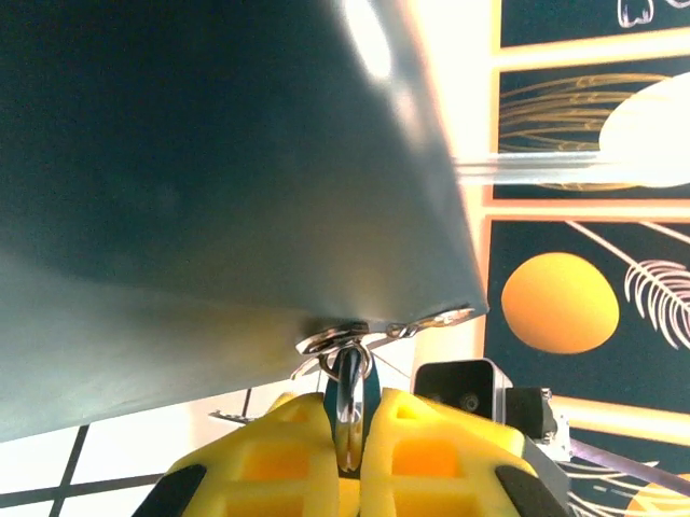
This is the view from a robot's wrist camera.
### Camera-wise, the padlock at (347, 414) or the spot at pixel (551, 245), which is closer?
The padlock at (347, 414).

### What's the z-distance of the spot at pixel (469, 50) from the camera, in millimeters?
595 millimeters.

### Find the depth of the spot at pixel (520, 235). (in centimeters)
78.0 centimeters.

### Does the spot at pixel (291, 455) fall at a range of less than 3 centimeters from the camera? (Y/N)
N.

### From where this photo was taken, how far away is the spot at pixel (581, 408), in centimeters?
65.2 centimeters.

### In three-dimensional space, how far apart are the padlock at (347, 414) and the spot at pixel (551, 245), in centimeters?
77.6 centimeters.

